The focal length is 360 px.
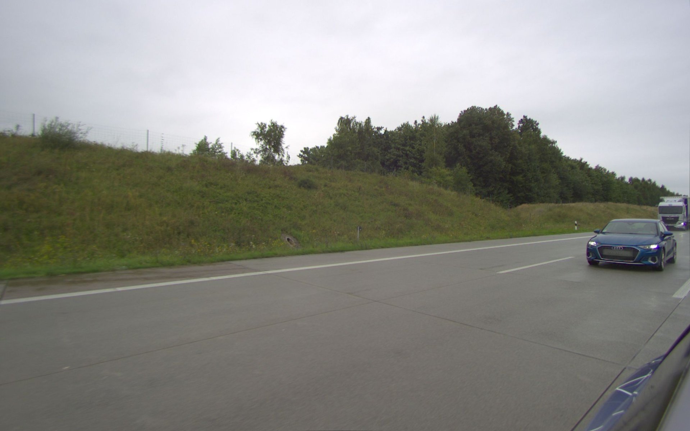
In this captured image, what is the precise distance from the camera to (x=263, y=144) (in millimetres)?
34062

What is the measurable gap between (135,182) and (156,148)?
5456mm

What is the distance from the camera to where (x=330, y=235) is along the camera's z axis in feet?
64.0

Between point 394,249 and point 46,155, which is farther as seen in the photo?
point 46,155

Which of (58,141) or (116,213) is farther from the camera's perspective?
(58,141)

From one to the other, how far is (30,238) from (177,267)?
254 inches

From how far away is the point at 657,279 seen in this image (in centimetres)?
834

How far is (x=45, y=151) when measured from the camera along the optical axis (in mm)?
16983

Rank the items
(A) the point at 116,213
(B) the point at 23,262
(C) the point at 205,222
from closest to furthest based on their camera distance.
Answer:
(B) the point at 23,262, (A) the point at 116,213, (C) the point at 205,222

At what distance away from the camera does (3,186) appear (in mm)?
13652

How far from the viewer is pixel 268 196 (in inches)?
819

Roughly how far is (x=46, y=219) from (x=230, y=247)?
6501 mm

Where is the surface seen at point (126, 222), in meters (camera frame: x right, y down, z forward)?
(-8.80, 0.28, 14.29)

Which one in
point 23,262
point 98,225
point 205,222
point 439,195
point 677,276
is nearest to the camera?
point 677,276

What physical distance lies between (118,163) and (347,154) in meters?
20.9

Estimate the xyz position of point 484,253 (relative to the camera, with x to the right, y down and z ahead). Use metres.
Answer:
(5.32, 1.42, 13.73)

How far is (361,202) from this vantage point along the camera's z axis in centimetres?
2580

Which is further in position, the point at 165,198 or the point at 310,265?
the point at 165,198

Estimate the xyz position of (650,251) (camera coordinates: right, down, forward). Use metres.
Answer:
(8.40, 0.95, 9.92)

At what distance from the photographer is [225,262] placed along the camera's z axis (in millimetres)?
10651

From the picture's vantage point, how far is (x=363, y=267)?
32.1ft

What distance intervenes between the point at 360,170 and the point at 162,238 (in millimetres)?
22167

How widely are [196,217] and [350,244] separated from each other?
7.10 meters
